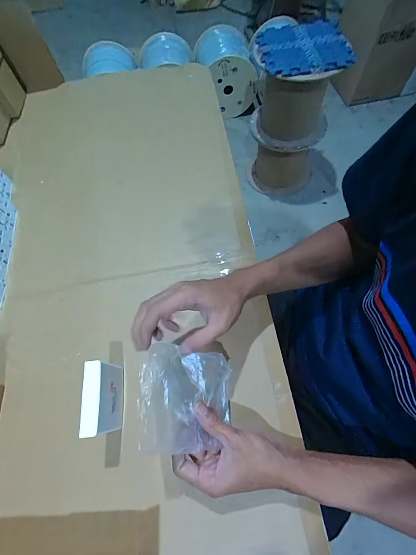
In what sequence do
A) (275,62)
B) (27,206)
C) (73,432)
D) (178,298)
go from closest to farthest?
(178,298)
(73,432)
(27,206)
(275,62)

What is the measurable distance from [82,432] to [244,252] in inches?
14.22

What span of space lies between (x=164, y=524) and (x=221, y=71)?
1922mm

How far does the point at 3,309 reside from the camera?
1.616 feet

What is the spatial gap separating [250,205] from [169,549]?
1351 millimetres

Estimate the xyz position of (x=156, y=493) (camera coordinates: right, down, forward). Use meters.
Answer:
(-0.068, 0.285, 0.362)

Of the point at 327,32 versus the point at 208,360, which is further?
the point at 327,32

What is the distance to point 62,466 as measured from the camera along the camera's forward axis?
38.0 cm

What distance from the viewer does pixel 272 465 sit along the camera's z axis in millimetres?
307

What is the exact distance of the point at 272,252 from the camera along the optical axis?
138.1 cm

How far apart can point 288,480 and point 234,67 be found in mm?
1871

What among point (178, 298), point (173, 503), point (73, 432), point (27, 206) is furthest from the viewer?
point (27, 206)

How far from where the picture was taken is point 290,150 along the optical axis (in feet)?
4.227

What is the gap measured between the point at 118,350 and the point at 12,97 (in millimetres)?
707

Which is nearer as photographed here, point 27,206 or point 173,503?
point 173,503

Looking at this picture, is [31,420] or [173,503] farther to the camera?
[31,420]

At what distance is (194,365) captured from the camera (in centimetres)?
34.7

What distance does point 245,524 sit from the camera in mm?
340

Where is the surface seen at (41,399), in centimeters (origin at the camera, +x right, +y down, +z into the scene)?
(-25.4, 18.7, 41.9)

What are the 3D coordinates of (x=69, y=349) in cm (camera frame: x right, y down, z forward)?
(-22.6, 11.7, 44.9)

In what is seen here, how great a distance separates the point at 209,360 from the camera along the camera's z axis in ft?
1.184

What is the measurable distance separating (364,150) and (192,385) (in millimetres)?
2177

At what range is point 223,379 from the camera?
364 mm
